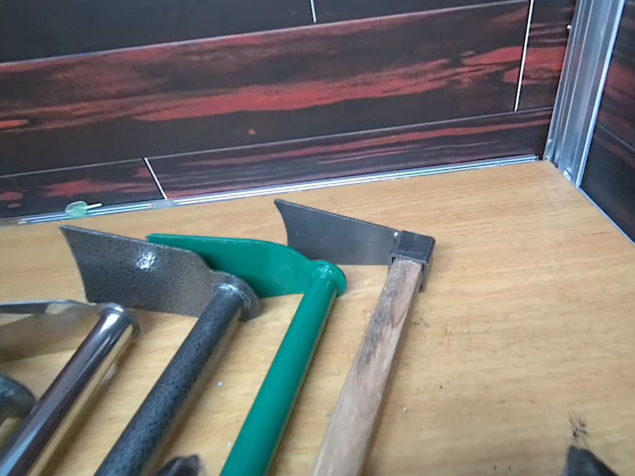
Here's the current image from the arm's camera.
Give the depth of the spot at <310, 395> relative to the camera. A rough figure will do. Use a full sentence.
The spot at <310, 395> appears at a camera distance of 24 cm.
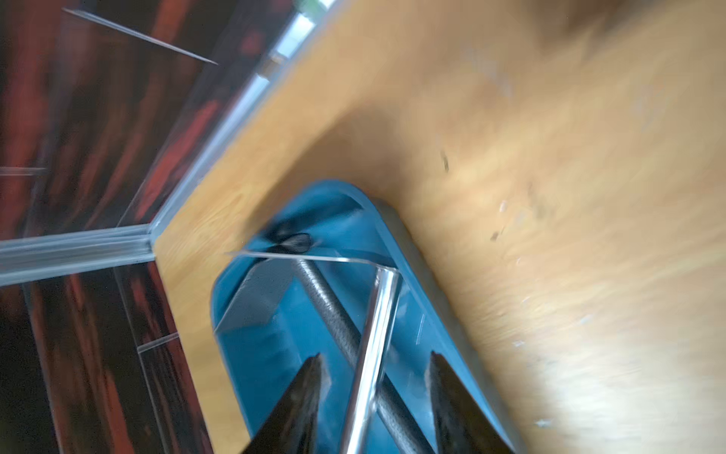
Give the depth of the spot at <663, 143> relative to the camera. A rough figure will do. Use a full sentence.
The spot at <663, 143> appears at a camera distance of 15 cm.
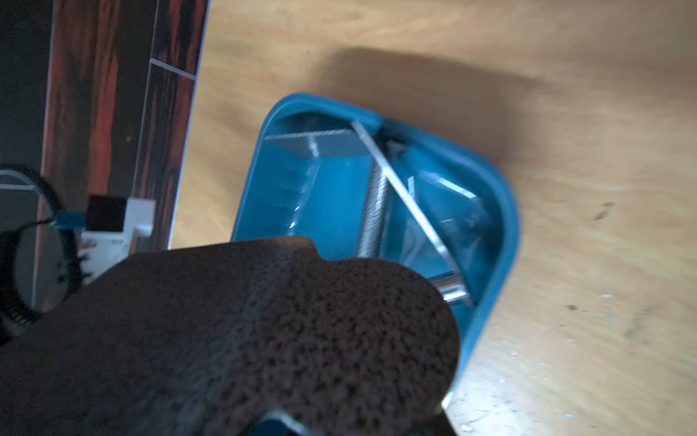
Give the depth of the spot at <528, 170> relative to the camera. A rough figure will do. Use a full sentence.
The spot at <528, 170> appears at a camera distance of 20 cm.
